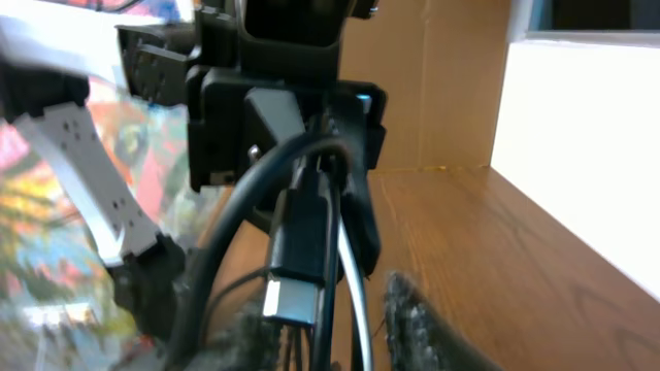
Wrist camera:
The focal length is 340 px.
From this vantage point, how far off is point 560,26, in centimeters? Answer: 77.6
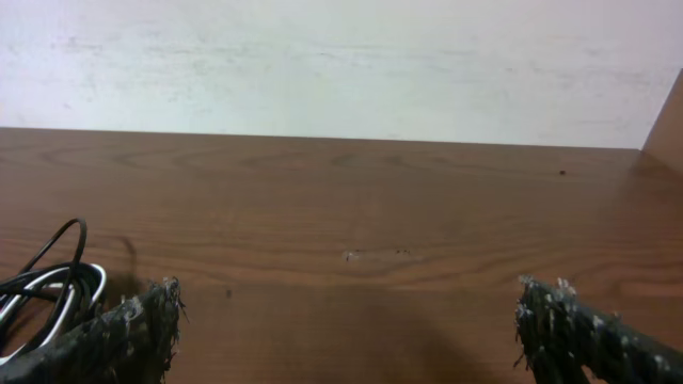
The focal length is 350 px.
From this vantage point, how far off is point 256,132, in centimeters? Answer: 61.6
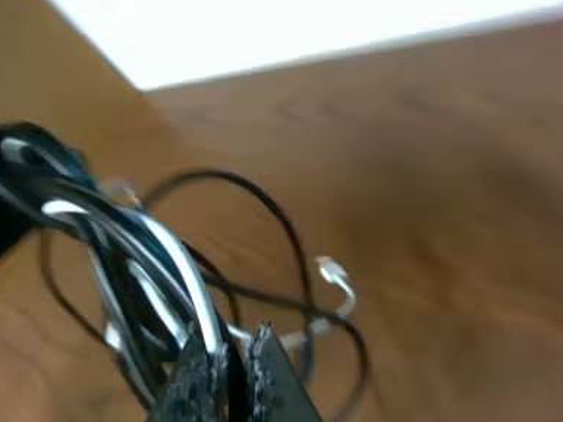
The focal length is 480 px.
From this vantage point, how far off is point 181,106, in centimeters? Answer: 91.5
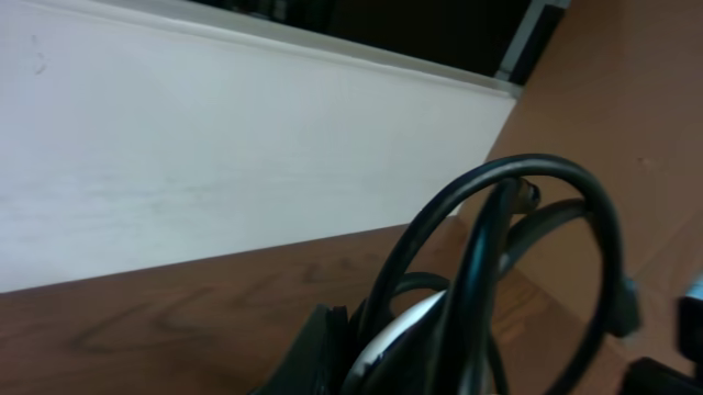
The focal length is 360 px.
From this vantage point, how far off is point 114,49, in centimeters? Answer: 36.6
